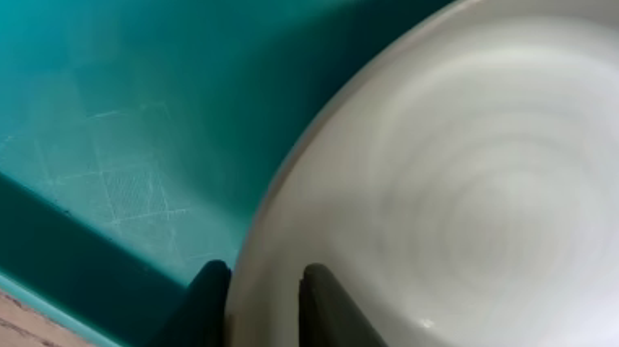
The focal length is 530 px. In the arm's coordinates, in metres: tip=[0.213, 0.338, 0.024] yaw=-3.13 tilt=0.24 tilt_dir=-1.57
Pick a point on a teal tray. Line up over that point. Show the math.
Teal tray: pixel (52, 93)
Going straight down, the gripper lands at: (262, 291)
Gap right in the picture ≈ -0.048 m
Gap up in the picture ≈ 0.031 m
Picture right, in the arm's axes = (cos(yaw), sin(yaw)) = (cos(-3.13), sin(-3.13)) = (-1.000, -0.012)
Picture up, in the arm's axes = (-sin(yaw), cos(yaw)) = (0.012, -1.000)
Move = gap right × picture right + gap up × picture up = -0.048 × (-1.000, -0.012) + 0.031 × (0.012, -1.000) = (0.048, -0.030) m
Target = tip + move = (0.213, 0.338) + (0.048, -0.030) = (0.261, 0.308) m
Length of the move = √(0.048² + (-0.030)²) = 0.057 m
Lined up before moving (within 0.02 m)? 0.057 ≥ 0.02, so no
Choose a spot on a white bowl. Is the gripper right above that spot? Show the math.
White bowl: pixel (530, 188)
Going straight down, the gripper lands at: (262, 291)
Gap right in the picture ≈ 0.053 m
Gap up in the picture ≈ 0.014 m
Picture right, in the arm's axes = (cos(yaw), sin(yaw)) = (cos(-3.13), sin(-3.13)) = (-1.000, -0.012)
Picture up, in the arm's axes = (-sin(yaw), cos(yaw)) = (0.012, -1.000)
Move = gap right × picture right + gap up × picture up = 0.053 × (-1.000, -0.012) + 0.014 × (0.012, -1.000) = (-0.053, -0.015) m
Target = tip + move = (0.213, 0.338) + (-0.053, -0.015) = (0.160, 0.323) m
Length of the move = √((-0.053)² + (-0.015)²) = 0.055 m
Lined up (within 0.02 m)? 0.055 ≥ 0.02, so no
